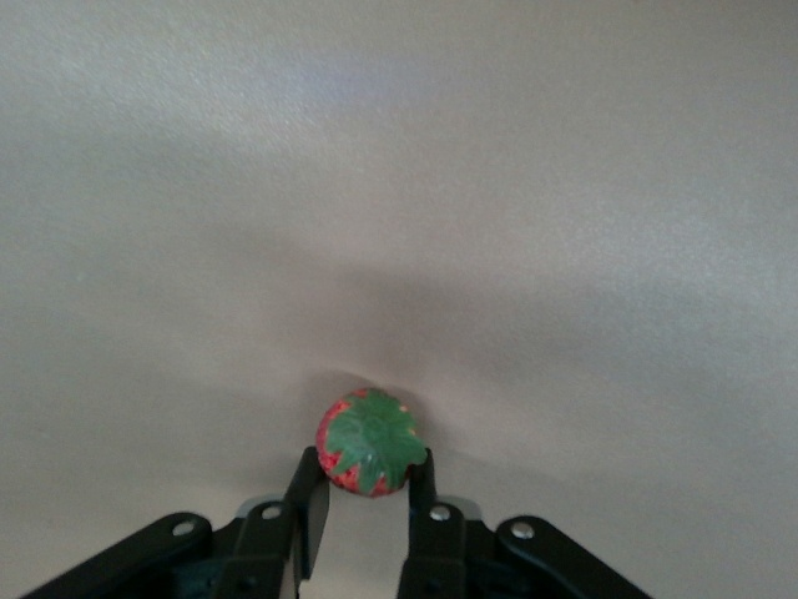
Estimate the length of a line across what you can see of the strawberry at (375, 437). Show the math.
Actual span ≈ 3.1 cm
Edge pixels: (332, 481), (406, 406)
Apparent span = √((406 − 332)² + (481 − 406)²) = 105 px
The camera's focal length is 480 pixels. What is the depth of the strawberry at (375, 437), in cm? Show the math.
Distance from the camera = focal length × actual span ÷ apparent span = 480 × 3.1 ÷ 105 = 14.2 cm
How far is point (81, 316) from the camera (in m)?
0.154
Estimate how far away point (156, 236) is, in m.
0.149
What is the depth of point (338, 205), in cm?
14.9
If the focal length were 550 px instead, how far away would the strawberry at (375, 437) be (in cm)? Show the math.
Distance from the camera = focal length × actual span ÷ apparent span = 550 × 3.1 ÷ 105 = 16.2 cm
